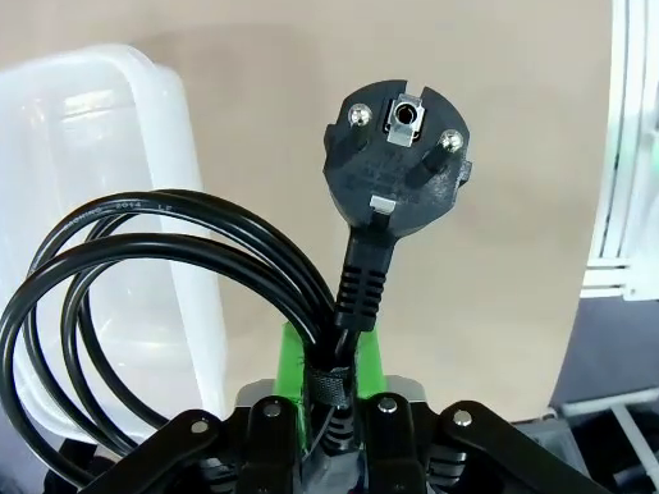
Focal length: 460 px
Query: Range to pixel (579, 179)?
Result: 368 millimetres
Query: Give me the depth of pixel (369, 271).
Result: 124 millimetres
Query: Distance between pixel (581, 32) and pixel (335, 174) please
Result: 330 millimetres
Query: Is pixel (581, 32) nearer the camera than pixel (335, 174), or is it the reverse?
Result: pixel (335, 174)
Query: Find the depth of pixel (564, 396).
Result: 1550 millimetres
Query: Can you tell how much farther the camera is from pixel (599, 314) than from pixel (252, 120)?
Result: 1039 millimetres
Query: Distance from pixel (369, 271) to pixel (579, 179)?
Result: 329 millimetres
